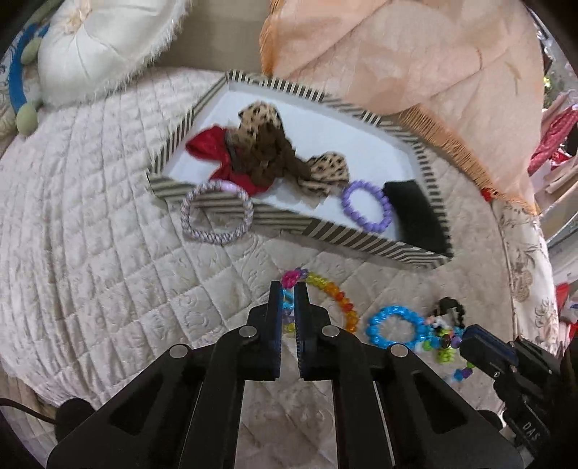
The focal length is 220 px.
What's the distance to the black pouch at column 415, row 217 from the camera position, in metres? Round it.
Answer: 0.22 m
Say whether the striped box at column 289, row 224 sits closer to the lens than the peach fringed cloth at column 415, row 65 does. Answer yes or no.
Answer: yes
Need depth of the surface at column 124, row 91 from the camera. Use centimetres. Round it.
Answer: 24 cm
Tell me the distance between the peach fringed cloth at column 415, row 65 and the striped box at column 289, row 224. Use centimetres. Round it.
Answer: 37 cm
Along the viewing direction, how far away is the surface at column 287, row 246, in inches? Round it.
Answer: 8 in
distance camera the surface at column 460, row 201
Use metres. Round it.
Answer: 0.34 m
